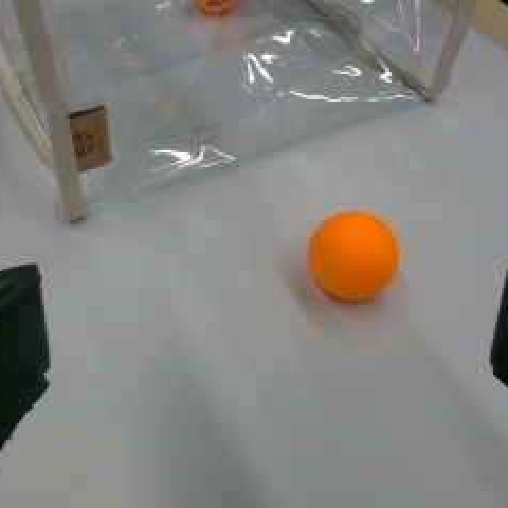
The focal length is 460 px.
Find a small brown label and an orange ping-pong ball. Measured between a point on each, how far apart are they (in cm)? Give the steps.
Small brown label: pixel (89, 121), depth ≈ 19.8 cm
Orange ping-pong ball: pixel (354, 248), depth ≈ 19.2 cm
Difference across the image ≈ 12.5 cm
Depth difference = 19.8 − 19.2 = 0.6 cm
Straight-line distance = √(difference across the image² + depth difference²) = √(12.5² + 0.6²) = 12.5 cm
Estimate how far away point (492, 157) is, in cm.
27.6
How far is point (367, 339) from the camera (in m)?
0.205
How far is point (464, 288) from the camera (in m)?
0.222
